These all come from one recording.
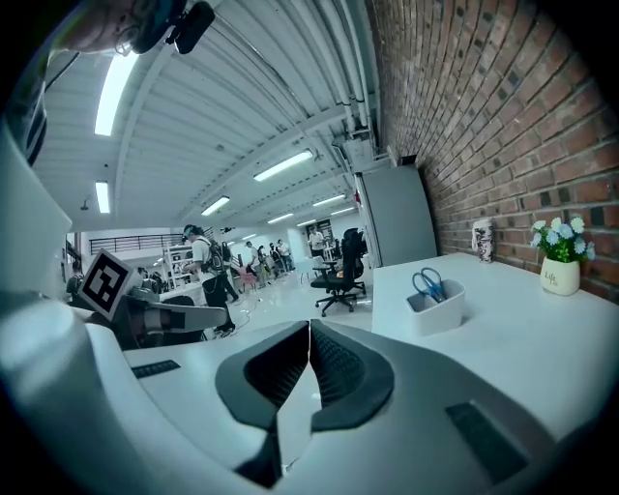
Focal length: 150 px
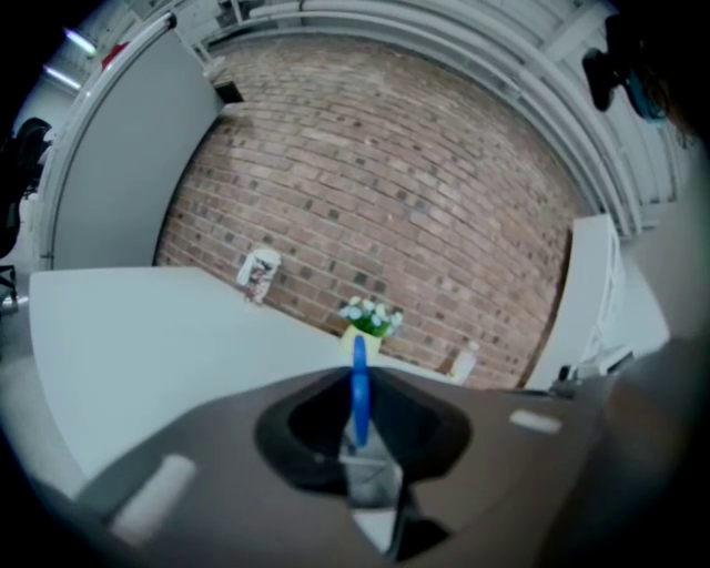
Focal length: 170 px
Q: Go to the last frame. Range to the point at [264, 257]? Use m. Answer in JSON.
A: {"value_m": 0.48}
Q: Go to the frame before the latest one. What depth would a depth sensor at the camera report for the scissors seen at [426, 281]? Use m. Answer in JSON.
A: {"value_m": 0.30}
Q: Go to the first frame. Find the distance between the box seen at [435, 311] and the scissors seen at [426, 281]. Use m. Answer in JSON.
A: {"value_m": 0.10}
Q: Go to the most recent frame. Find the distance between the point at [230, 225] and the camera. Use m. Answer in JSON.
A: {"value_m": 0.55}
